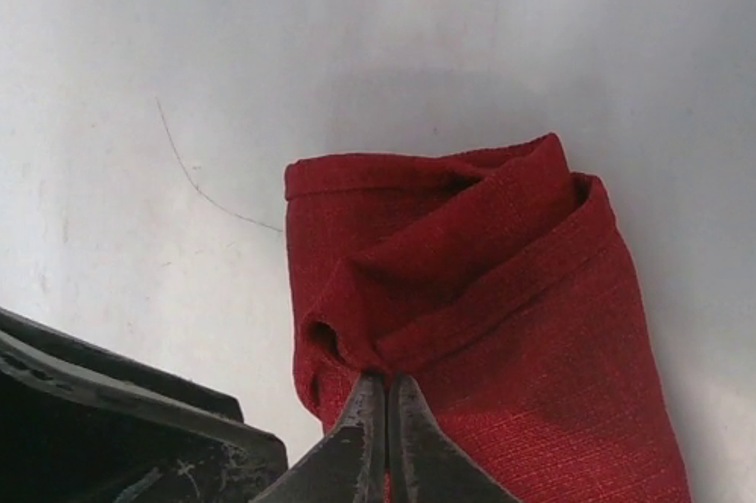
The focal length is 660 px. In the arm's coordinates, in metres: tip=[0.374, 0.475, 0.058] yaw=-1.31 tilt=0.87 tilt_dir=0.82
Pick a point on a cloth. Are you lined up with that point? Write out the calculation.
Cloth: pixel (467, 285)
Spot straight below the gripper: (465, 352)
Error right in the image: about 0.013 m
Error up in the image: about 0.023 m
Image right, in the arm's axes = (cos(yaw), sin(yaw)) = (cos(-1.31), sin(-1.31)) = (0.258, -0.966)
Image up, in the arm's axes = (-sin(yaw), cos(yaw)) = (0.966, 0.258)
Move = error right * image right + error up * image up = 0.013 * (0.258, -0.966) + 0.023 * (0.966, 0.258) = (0.026, -0.007) m
Target = tip + move = (0.374, 0.475) + (0.026, -0.007) = (0.400, 0.468) m
Length of the move = sqrt(0.026^2 + (-0.007)^2) = 0.027 m
Lined up (within 0.02 m)? 0.027 >= 0.02, so no
